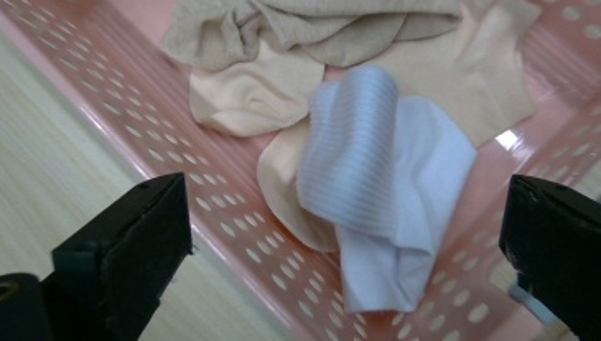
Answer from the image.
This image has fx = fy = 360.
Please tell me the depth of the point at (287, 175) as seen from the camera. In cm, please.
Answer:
20.7 cm
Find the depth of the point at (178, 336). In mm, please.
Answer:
221 mm
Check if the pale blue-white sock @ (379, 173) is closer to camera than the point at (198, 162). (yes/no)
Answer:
Yes
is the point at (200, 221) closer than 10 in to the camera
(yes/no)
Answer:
Yes
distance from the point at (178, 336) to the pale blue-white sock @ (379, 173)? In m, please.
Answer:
0.161 m
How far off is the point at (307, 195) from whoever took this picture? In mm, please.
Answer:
160 mm
